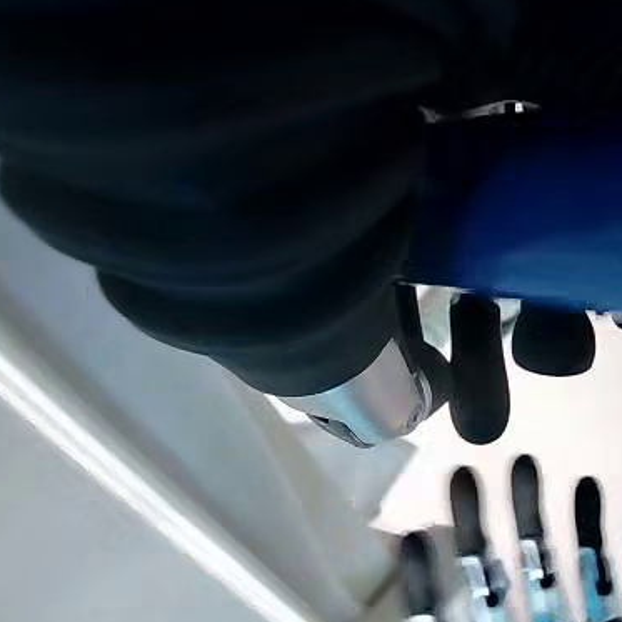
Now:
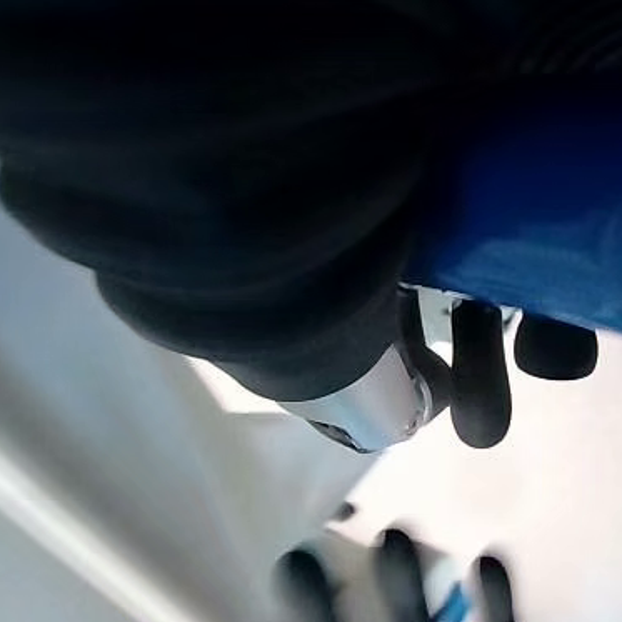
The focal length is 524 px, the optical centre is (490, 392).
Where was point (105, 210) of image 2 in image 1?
on the gripper
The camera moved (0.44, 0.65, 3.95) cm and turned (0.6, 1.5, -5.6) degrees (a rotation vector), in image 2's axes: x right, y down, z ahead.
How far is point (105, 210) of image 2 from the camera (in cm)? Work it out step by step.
Match in image 1: it moves with the camera, so can't triangulate
Estimated depth ≈ 5.1 cm
